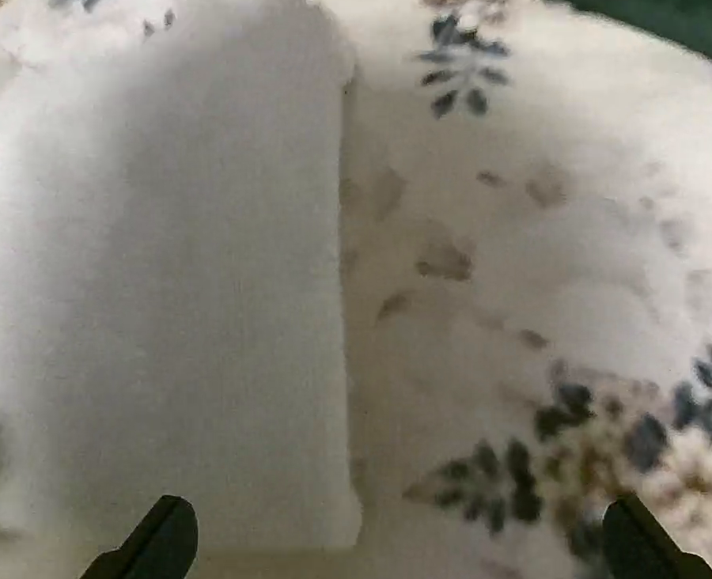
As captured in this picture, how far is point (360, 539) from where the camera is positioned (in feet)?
0.328

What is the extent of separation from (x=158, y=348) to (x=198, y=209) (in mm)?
40

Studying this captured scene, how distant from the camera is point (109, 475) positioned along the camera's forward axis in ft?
0.345

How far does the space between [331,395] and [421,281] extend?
0.118 feet

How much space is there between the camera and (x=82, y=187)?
5.36 inches

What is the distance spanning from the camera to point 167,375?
0.114 meters

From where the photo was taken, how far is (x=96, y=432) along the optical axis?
109 mm

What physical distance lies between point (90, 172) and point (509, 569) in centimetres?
16.4

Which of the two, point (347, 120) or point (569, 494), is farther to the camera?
point (347, 120)

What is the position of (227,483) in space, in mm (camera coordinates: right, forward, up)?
(-31, 105, -44)

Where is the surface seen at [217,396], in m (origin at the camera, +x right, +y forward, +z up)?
(-0.033, 0.112, -0.025)

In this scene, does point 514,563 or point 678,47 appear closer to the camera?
point 514,563

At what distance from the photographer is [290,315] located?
12.0 centimetres

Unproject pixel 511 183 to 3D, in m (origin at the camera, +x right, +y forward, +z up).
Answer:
(0.043, 0.133, 0.031)

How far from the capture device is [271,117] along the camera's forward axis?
0.143 meters

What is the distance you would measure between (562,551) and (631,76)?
0.167 m

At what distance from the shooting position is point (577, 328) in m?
0.117

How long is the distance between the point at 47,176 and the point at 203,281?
0.076m

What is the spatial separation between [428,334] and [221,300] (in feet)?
0.172

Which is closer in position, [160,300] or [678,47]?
[160,300]

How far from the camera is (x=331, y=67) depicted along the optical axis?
150 millimetres
